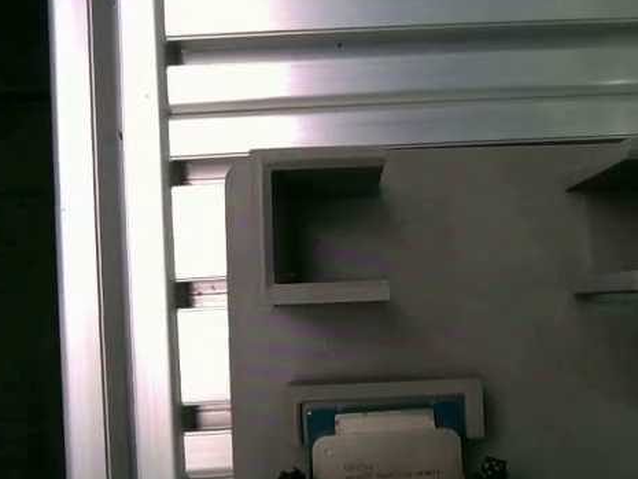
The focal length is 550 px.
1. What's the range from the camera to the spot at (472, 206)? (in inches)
roughly 6.7in
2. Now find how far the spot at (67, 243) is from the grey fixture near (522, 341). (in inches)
roughly 5.8in
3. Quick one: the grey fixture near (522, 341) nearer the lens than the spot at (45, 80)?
yes
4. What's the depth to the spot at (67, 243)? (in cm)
roughly 18.0cm
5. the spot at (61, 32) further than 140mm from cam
yes
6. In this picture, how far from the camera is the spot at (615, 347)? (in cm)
roughly 16.4cm
